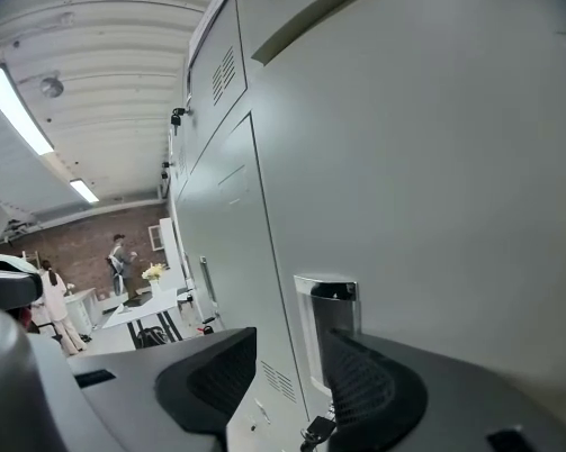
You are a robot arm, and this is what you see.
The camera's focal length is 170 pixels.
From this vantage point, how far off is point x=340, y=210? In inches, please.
3.7 inches.
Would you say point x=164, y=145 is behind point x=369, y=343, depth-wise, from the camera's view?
Yes.
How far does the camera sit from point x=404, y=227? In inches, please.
2.7 inches.
